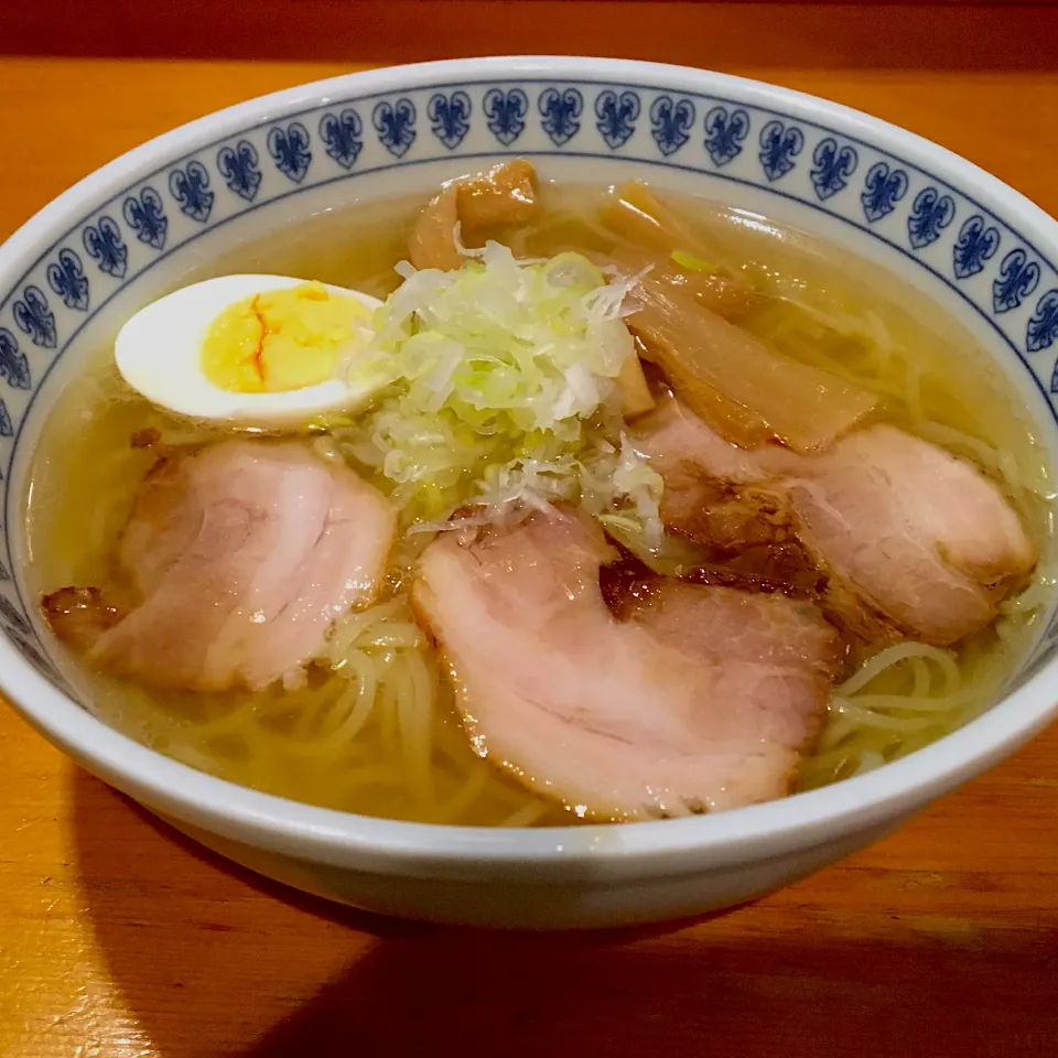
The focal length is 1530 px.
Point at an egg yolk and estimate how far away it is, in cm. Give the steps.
Location: (281, 338)
Endpoints: (202, 365), (369, 312)
Span in the image = √((369 - 202)² + (365 - 312)²) = 175 px
Actual span ≈ 3.7 cm
Distance = focal length × actual span / span in the image = 1530 × 3.7 / 175 = 32.3 cm
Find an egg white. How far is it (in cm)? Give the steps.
Location: (180, 357)
Endpoints: (118, 335), (371, 388)
Span in the image = √((371 - 118)² + (388 - 335)²) = 258 px
Actual span ≈ 5.4 cm
Distance = focal length × actual span / span in the image = 1530 × 5.4 / 258 = 32.0 cm
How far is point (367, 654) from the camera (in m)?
0.285
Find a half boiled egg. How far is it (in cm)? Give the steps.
Location: (249, 348)
Endpoints: (115, 353), (366, 346)
Span in the image = √((366 - 115)² + (353 - 346)²) = 251 px
Actual span ≈ 5.3 cm
Distance = focal length × actual span / span in the image = 1530 × 5.3 / 251 = 32.3 cm
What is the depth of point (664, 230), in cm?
34.8
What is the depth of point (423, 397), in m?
0.304
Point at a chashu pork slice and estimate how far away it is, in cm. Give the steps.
Location: (626, 673)
Endpoints: (418, 601), (811, 740)
Span in the image = √((811 - 418)² + (740 - 601)²) = 417 px
Actual span ≈ 7.4 cm
Distance = focal length × actual span / span in the image = 1530 × 7.4 / 417 = 27.2 cm
